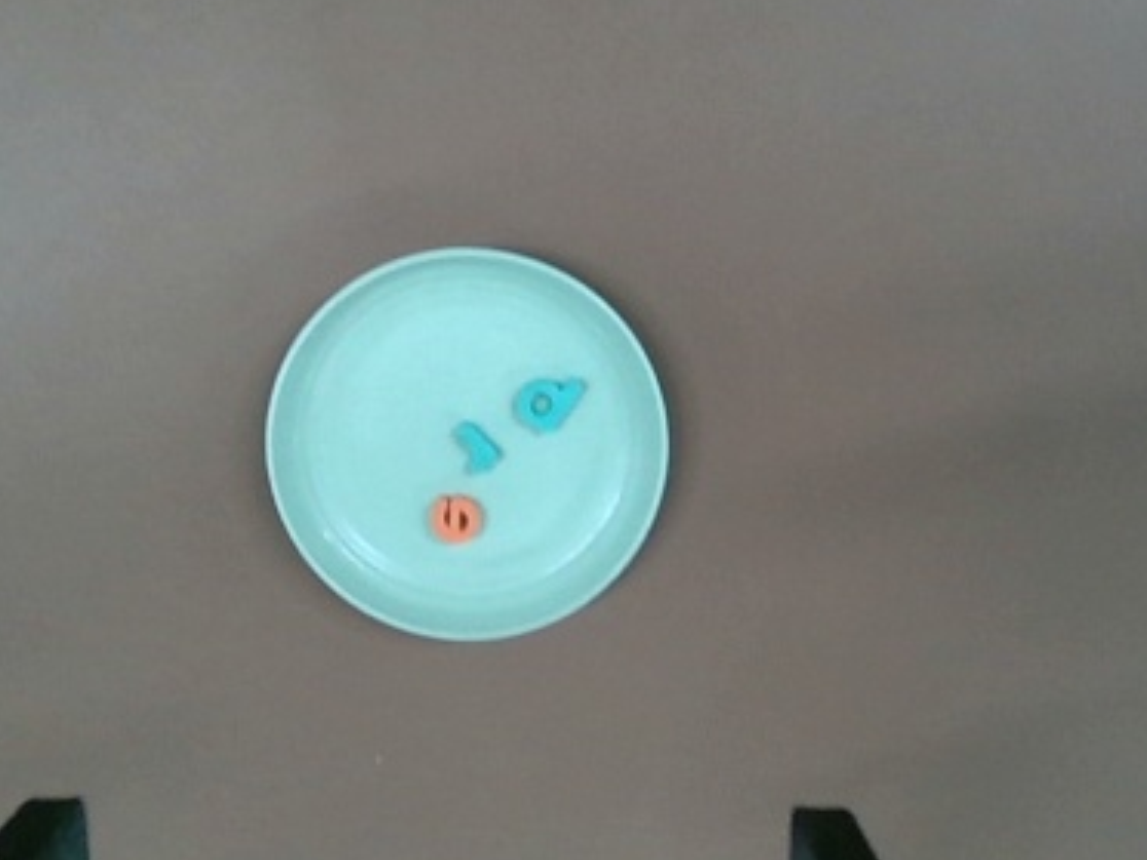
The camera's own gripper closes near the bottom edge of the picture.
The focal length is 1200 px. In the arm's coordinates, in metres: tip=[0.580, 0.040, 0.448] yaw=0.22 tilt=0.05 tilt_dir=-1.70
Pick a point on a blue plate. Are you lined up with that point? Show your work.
Blue plate: pixel (470, 377)
Spot straight below the gripper: (514, 371)
Offset right in the picture ≈ -0.022 m
Offset up in the picture ≈ -0.003 m
Picture right, in the arm's axes = (cos(yaw), sin(yaw)) = (cos(0.22), sin(0.22)) = (0.976, 0.218)
Picture up, in the arm's axes = (-sin(yaw), cos(yaw)) = (-0.218, 0.976)
Move = offset right · picture right + offset up · picture up = -0.022 · (0.976, 0.218) + (-0.003) · (-0.218, 0.976) = (-0.021, -0.008) m
Target = tip + move = (0.580, 0.040) + (-0.021, -0.008) = (0.559, 0.032) m
Distance to move = √((-0.021)² + (-0.008)²) = 0.022 m
Lined up (within 0.02 m)? 0.022 ≥ 0.02, so no
